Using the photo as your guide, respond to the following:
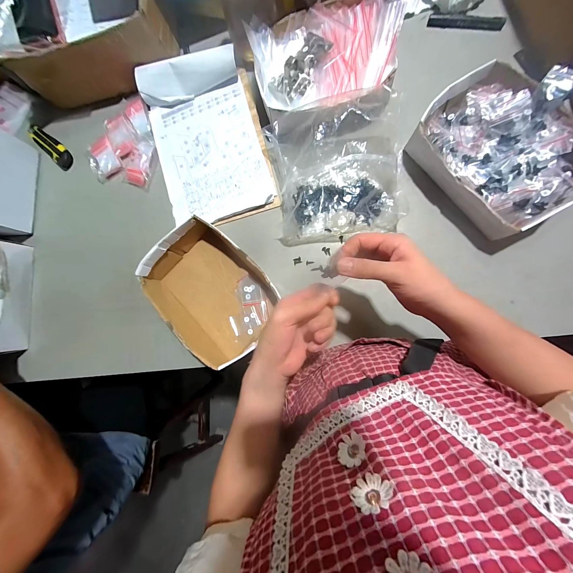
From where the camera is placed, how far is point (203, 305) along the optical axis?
486 millimetres

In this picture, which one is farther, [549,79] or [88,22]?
[88,22]

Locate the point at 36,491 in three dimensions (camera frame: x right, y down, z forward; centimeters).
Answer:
(-39.8, 32.7, 38.6)

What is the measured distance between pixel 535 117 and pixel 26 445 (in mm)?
969

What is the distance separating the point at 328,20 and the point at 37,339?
2.881 ft

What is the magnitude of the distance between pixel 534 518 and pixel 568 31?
73.7 centimetres

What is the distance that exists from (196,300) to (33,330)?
1.214ft

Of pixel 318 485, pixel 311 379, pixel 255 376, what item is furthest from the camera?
pixel 311 379

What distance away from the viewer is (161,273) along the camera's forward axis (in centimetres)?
47.6

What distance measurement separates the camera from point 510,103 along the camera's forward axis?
0.373 metres

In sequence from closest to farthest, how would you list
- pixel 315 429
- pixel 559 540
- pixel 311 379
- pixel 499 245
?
pixel 559 540, pixel 315 429, pixel 311 379, pixel 499 245

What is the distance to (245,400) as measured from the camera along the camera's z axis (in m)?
0.311

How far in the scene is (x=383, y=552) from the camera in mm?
146

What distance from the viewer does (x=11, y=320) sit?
1.577ft

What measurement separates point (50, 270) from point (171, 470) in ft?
4.236

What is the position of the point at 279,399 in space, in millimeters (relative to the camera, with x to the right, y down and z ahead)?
(-9, 146, 314)

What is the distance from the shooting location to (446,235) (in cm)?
44.0

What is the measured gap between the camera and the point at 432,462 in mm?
178

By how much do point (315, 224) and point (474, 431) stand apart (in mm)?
378

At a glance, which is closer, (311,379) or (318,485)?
(318,485)

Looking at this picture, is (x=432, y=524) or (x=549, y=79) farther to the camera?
(x=549, y=79)

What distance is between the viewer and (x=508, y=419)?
0.176 metres

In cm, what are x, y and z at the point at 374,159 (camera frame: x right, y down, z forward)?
(14.2, -20.4, 39.0)
